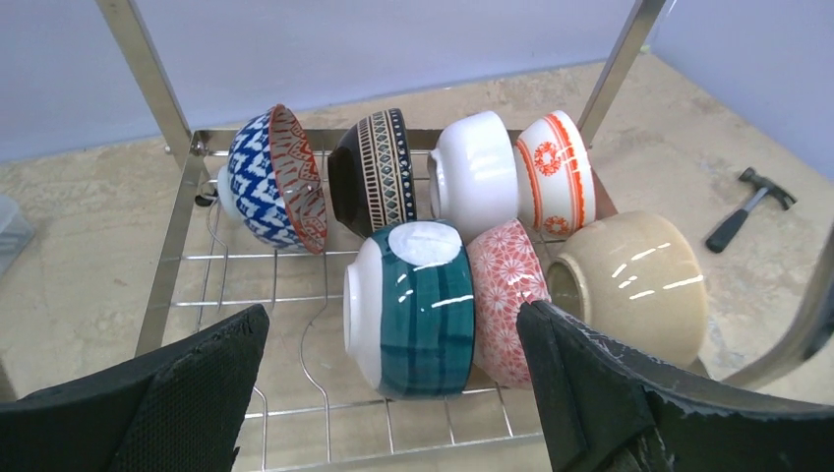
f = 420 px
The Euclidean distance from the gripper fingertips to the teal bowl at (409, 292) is 6.9 cm.
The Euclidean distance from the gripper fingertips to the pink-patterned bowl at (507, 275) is 10.4 cm.
